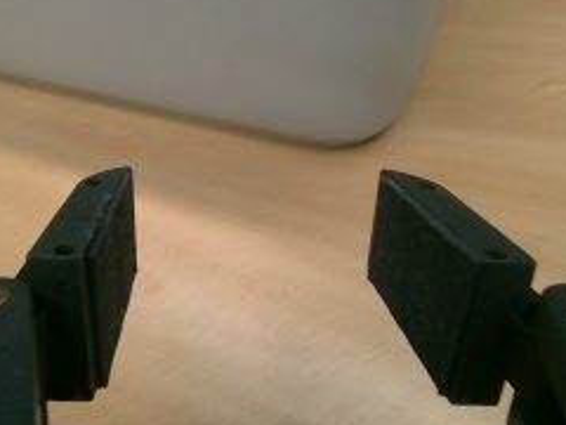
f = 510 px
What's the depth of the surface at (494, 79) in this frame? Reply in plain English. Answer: Looking through the camera, the surface at (494, 79) is about 23.0 centimeters away.
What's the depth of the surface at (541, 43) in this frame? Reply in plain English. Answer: Looking through the camera, the surface at (541, 43) is about 24.9 centimeters away.
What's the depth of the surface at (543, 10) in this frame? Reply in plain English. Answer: Looking through the camera, the surface at (543, 10) is about 27.1 centimeters away.
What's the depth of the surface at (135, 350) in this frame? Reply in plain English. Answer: Looking through the camera, the surface at (135, 350) is about 14.3 centimeters away.
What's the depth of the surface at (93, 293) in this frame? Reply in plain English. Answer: Looking through the camera, the surface at (93, 293) is about 7.1 centimeters away.
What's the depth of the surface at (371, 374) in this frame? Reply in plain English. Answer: Looking through the camera, the surface at (371, 374) is about 14.1 centimeters away.
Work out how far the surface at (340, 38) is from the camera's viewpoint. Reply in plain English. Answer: Along the camera's viewing axis, the surface at (340, 38) is 16.2 centimeters out.
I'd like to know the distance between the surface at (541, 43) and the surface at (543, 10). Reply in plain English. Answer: The estimated distance from the surface at (543, 10) to the surface at (541, 43) is 3.4 centimeters.
